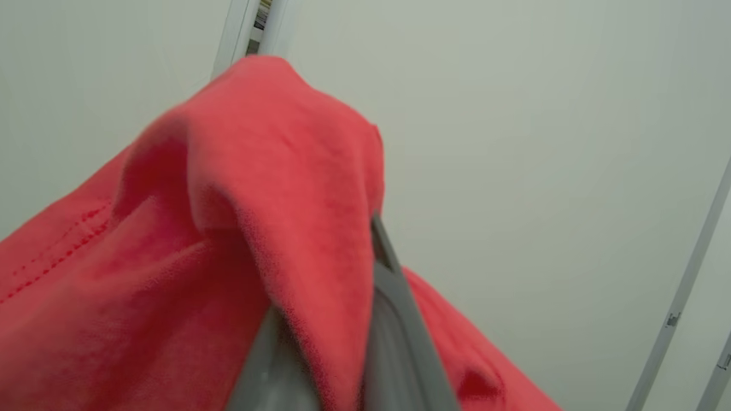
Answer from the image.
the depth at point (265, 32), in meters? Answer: 0.490
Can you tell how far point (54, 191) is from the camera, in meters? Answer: 0.439
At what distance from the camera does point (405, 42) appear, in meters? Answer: 0.556
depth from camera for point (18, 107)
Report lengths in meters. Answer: 0.404
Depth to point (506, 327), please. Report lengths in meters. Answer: 0.777
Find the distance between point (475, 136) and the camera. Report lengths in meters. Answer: 0.642
